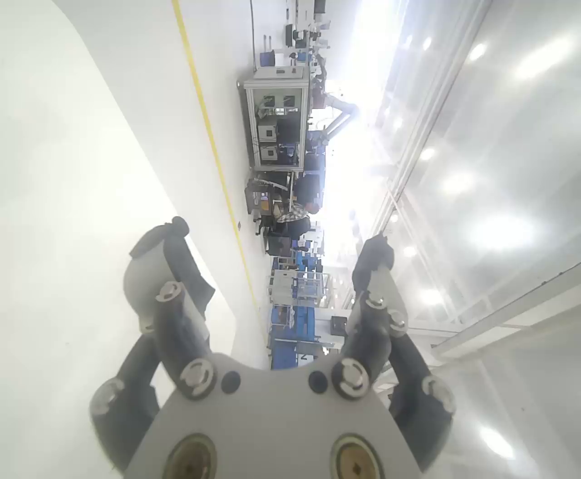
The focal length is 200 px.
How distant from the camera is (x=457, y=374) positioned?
406.6 cm

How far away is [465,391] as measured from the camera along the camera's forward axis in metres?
3.835

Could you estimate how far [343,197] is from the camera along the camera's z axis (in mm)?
5972

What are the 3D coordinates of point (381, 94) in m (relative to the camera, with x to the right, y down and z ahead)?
(2.989, -4.238, 5.954)

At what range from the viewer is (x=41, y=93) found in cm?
20.2

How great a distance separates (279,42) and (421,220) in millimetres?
5350

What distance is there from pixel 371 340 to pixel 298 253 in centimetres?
617.1

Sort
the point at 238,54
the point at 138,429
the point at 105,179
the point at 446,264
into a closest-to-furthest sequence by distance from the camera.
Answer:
the point at 138,429, the point at 105,179, the point at 238,54, the point at 446,264

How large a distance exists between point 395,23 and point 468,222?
5306 mm

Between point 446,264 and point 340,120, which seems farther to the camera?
point 446,264

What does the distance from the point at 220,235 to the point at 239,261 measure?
34.05 inches

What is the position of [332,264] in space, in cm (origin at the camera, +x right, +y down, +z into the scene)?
(182.2, 89.8, 693.4)

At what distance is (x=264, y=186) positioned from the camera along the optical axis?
3.261 metres

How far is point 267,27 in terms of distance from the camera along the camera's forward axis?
142.72 inches

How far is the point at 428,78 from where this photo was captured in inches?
185.02

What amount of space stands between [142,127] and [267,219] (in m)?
3.015

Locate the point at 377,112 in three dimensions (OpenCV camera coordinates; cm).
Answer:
(298.9, -384.2, 617.5)

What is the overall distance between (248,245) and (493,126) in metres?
4.695

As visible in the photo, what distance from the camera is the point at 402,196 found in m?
5.596

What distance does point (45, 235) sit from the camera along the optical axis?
21.0cm

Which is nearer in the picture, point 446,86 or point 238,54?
point 238,54

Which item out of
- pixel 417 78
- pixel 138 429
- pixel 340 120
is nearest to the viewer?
pixel 138 429

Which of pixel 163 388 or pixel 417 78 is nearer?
pixel 163 388
